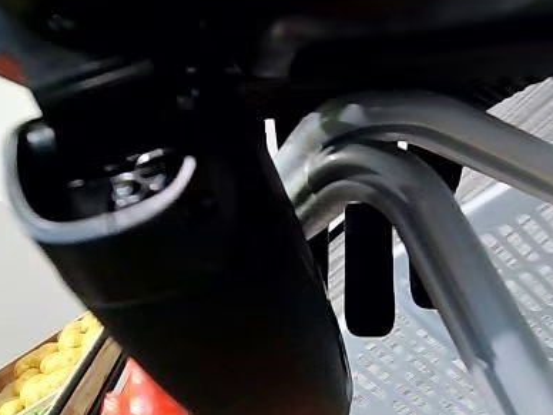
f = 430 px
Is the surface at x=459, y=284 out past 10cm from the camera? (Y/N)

N

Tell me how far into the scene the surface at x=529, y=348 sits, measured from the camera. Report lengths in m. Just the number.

0.067

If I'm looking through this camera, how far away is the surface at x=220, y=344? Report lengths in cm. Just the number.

6.1

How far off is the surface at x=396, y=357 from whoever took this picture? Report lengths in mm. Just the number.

336

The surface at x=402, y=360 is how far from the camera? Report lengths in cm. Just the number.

33.5

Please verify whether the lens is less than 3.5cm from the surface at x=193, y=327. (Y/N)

N

